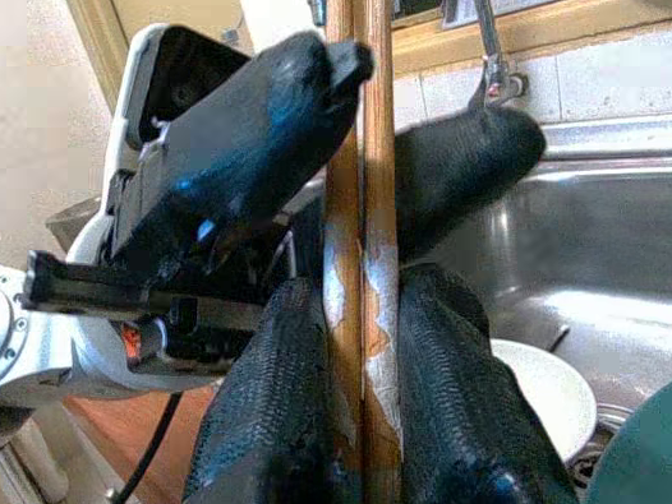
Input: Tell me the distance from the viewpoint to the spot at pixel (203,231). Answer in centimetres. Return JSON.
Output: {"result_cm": 9.3}
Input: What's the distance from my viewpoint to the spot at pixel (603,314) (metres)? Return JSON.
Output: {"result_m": 0.527}
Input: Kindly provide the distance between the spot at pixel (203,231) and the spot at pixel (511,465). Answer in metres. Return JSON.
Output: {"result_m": 0.062}
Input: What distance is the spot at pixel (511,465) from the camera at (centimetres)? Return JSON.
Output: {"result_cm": 5.8}
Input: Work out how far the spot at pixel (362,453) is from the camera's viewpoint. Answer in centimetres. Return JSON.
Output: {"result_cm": 7.6}
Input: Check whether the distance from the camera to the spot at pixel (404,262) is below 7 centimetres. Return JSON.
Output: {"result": false}
